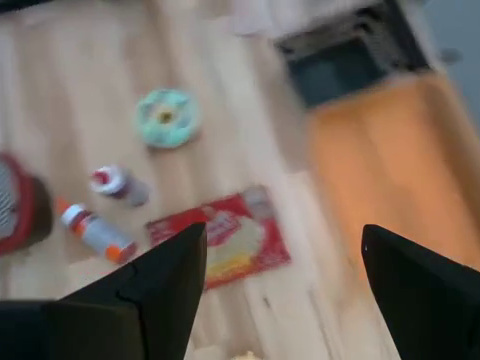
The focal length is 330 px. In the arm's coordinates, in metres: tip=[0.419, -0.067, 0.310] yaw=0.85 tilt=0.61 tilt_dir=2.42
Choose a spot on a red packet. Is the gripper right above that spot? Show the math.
Red packet: at (220, 235)
Where the gripper would land: (264, 257)
Gap right in the picture ≈ -0.055 m
Gap up in the picture ≈ 0.026 m
Picture right, in the arm's axes = (cos(yaw), sin(yaw)) = (cos(0.85), sin(0.85)) = (0.660, 0.751)
Picture up, in the arm's axes = (-sin(yaw), cos(yaw)) = (-0.751, 0.660)
Move = gap right · picture right + gap up · picture up = -0.055 · (0.660, 0.751) + 0.026 · (-0.751, 0.660) = (-0.056, -0.024) m
Goal = tip + move = (0.419, -0.067) + (-0.056, -0.024) = (0.363, -0.091) m
Distance to move = √((-0.056)² + (-0.024)²) = 0.061 m
Lined up (within 0.02 m)? 0.061 ≥ 0.02, so no
